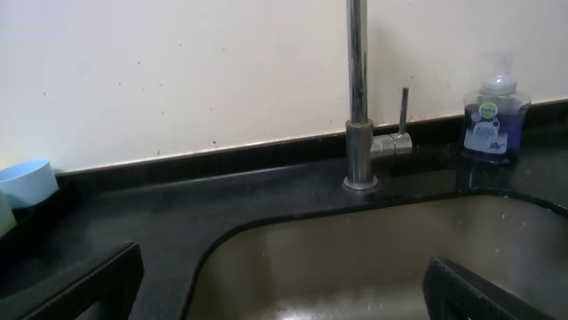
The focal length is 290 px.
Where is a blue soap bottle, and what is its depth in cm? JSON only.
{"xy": [498, 106], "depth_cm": 40.8}
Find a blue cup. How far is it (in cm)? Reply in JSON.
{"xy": [28, 182], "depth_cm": 44.0}
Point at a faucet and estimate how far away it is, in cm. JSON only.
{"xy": [367, 147], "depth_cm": 39.7}
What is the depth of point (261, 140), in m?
0.515
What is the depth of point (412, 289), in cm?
39.7
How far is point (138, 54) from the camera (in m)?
0.444
